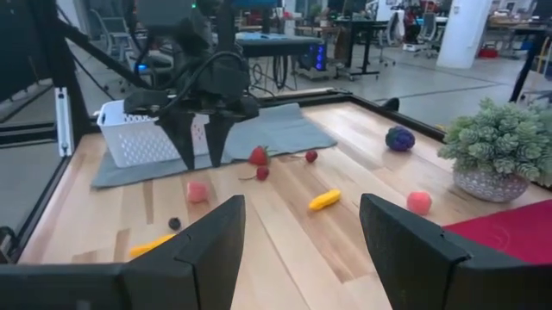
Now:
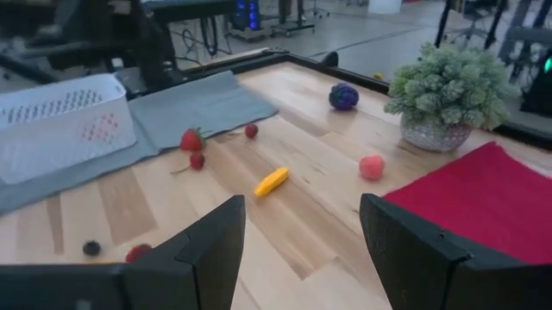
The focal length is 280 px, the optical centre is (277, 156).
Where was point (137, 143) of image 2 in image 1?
hidden
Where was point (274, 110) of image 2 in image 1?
[333, 142]
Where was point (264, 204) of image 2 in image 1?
[315, 218]
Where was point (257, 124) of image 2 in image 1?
[317, 151]
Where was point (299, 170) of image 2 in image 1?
[350, 195]
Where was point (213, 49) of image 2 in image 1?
[281, 84]
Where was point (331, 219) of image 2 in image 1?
hidden
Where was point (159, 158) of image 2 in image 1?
[231, 166]
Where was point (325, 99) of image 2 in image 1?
[382, 139]
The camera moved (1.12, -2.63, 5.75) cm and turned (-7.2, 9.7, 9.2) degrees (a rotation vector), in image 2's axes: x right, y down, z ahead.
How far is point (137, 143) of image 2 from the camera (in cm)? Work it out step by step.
Same point in image 1: hidden, so can't triangulate
Depth: about 45.3 cm
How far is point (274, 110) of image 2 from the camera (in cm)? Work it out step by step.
Same point in image 1: (333, 142)
Lens distortion: small
Corrected for the turn = (333, 142) rotated by (7.2, -9.7, -9.2) degrees = (280, 102)
Parallax in y = 102 - 110 = -8 px, too small to triangulate
Depth: about 53.7 cm
